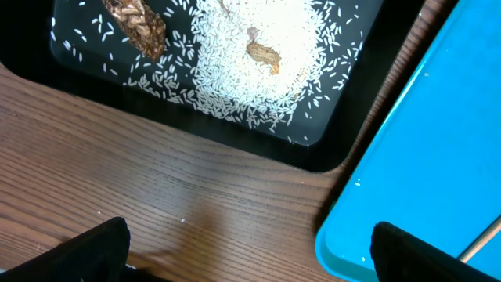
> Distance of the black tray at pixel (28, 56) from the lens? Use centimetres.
18.9
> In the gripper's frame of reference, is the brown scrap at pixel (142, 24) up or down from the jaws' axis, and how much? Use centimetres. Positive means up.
+6.8
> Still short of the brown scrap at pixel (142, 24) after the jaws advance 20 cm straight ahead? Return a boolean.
false
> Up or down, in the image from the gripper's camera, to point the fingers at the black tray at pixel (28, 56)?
up
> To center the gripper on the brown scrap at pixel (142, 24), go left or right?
left
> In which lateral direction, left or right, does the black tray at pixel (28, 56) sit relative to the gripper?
left
